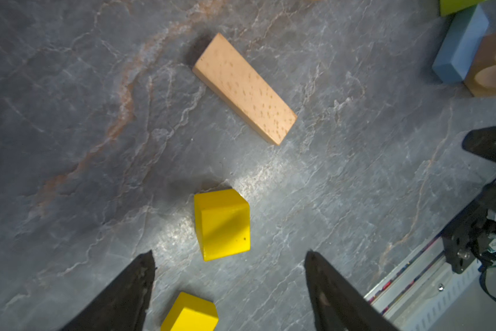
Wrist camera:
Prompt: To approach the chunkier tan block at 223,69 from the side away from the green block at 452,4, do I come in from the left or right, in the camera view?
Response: left

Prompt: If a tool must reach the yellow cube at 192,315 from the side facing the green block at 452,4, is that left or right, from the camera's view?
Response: right

